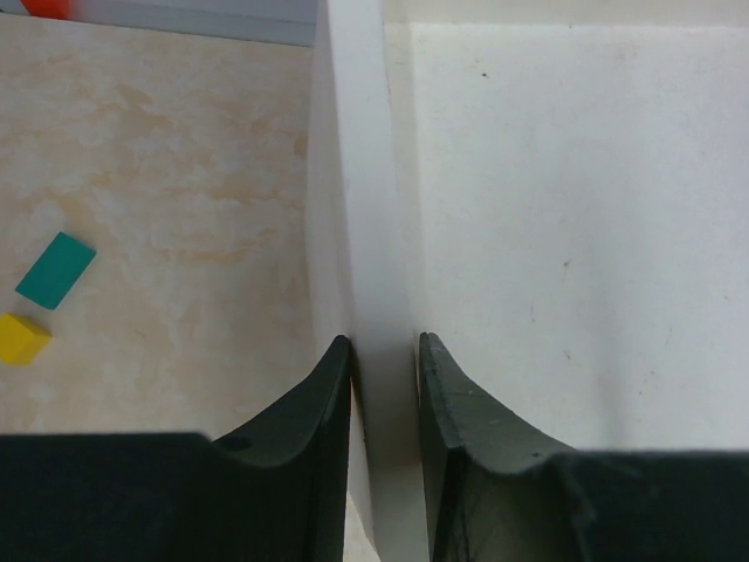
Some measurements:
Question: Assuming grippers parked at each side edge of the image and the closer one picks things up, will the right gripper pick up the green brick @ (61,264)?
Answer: No

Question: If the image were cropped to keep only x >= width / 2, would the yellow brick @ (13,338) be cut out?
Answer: Yes

